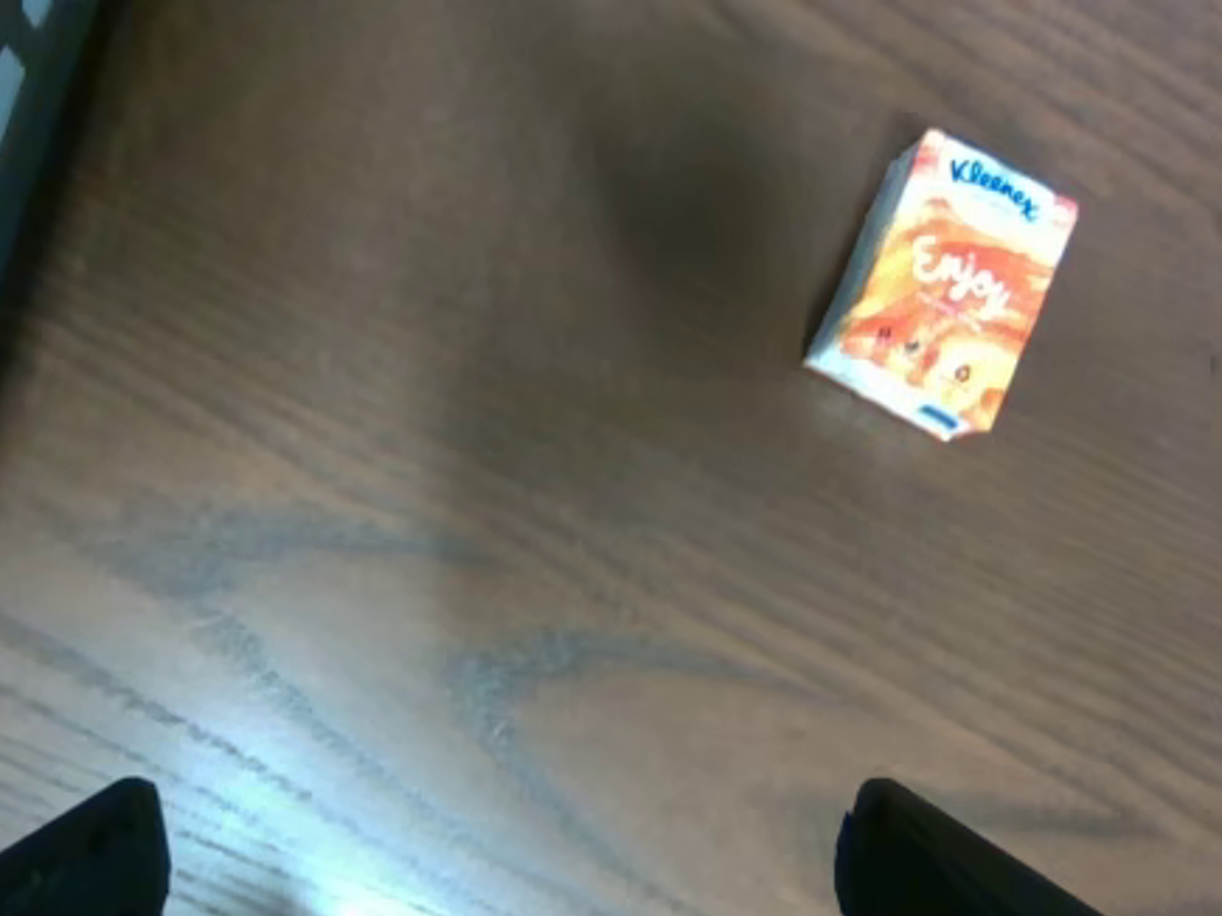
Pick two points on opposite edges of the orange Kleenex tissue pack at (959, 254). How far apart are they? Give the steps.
True size ~ 7.5 cm
Edge pixels: (891, 411), (999, 163)
Size in the image = sqrt((999 - 891)**2 + (411 - 163)**2) = 270 px
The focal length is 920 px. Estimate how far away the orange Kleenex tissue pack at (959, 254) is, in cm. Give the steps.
Distance from the camera = focal length * true size / size in the image = 920 * 7.5 / 270 = 25.6 cm
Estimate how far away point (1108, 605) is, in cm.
27.7
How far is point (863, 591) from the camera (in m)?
0.273
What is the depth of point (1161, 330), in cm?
28.6
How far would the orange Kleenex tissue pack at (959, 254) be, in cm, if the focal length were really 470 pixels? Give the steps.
Distance from the camera = focal length * true size / size in the image = 470 * 7.5 / 270 = 13.1 cm
